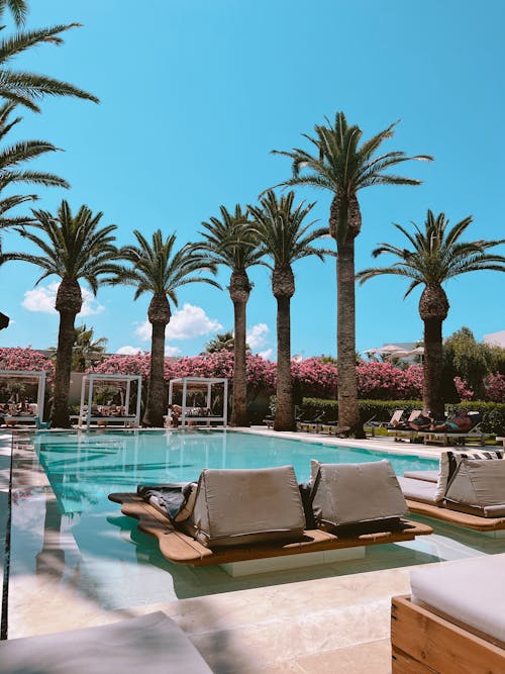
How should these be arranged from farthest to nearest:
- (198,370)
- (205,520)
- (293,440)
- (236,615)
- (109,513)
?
(198,370) > (293,440) > (109,513) > (205,520) > (236,615)

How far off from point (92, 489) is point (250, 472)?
4.77 metres

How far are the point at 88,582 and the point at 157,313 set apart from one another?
21.6 metres

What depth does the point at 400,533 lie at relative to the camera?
174 inches

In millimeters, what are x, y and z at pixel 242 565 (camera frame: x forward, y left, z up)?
(3889, 73, -1748)

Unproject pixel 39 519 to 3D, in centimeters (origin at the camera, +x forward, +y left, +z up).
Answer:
(529, 221, -190)

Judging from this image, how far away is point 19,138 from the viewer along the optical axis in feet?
49.3

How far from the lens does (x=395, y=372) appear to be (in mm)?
31328

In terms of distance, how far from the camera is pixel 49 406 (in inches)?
1166

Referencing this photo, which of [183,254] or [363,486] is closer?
[363,486]

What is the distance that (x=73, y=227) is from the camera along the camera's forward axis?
21.9 meters

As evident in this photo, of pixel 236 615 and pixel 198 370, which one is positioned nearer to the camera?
pixel 236 615

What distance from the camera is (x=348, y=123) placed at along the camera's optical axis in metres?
19.0

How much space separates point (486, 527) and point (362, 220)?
624 inches

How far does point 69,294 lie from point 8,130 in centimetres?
835

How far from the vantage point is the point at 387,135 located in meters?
18.4

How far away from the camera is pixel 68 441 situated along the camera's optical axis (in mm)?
16453

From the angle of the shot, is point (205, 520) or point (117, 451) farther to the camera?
point (117, 451)

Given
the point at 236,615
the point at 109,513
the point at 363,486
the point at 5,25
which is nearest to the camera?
the point at 236,615

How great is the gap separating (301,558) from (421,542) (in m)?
1.58

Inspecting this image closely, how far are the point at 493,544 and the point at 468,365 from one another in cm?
3084

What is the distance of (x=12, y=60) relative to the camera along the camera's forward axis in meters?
11.7

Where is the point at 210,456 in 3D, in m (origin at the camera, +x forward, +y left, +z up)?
(13.66, 1.13, -3.21)
